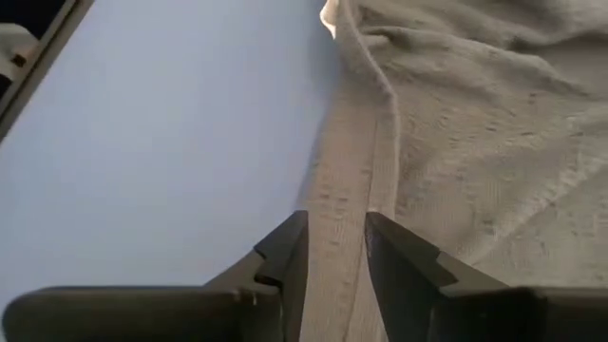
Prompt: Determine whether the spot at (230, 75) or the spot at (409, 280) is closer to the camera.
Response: Looks like the spot at (409, 280).

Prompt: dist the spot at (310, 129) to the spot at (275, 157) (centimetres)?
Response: They're about 3.0 cm apart.

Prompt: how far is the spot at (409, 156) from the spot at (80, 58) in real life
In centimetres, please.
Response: Around 24.7 cm.

